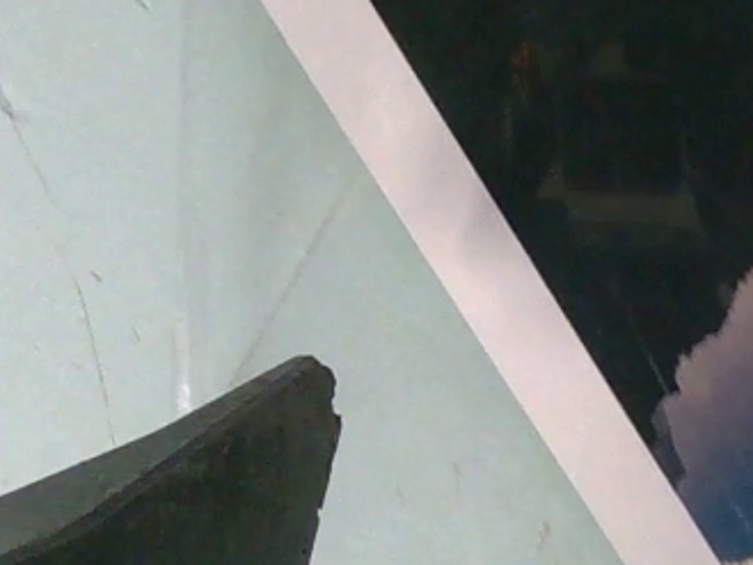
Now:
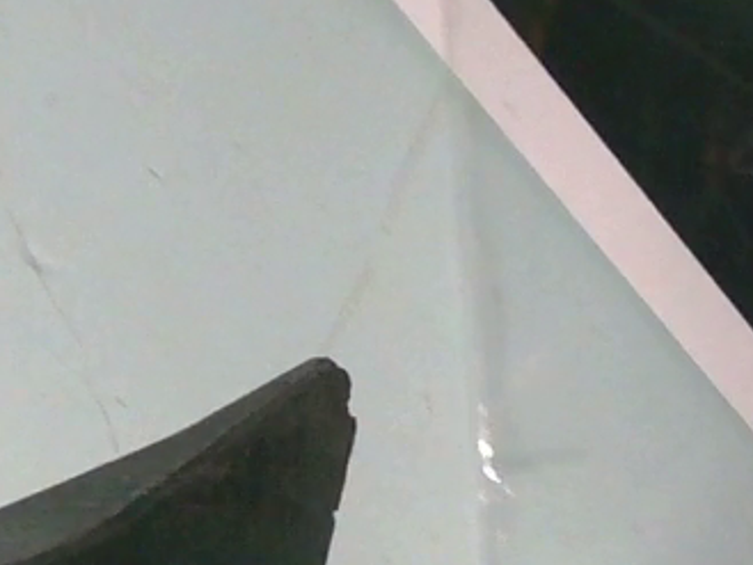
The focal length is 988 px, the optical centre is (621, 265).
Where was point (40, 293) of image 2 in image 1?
[14, 143]
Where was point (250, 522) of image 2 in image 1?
on the gripper
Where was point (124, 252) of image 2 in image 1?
[106, 95]
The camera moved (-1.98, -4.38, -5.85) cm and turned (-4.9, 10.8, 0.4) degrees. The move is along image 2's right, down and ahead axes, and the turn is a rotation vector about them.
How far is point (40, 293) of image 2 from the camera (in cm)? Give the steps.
Same point in image 1: (14, 143)
Lens distortion: small
Without the rotation = (14, 143) rotated by (4.9, -10.8, -0.4) degrees = (-295, 36)
Shift in x = -295 − 40 = -335 px
Pixels from centre = -295 − 621 = -916 px
Depth = (focal length × move right − pixels from centre × move ahead) ÷ shift = (988 × (-1.98) − (-916) × (-5.85)) ÷ (-335) = (-1956.24 − 5358.6) ÷ (-335) = -7314.84 ÷ (-335) = 21.8 cm
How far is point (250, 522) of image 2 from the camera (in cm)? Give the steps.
Same point in image 1: it moves with the camera, so can't triangulate
Estimated depth ≈ 10.9 cm
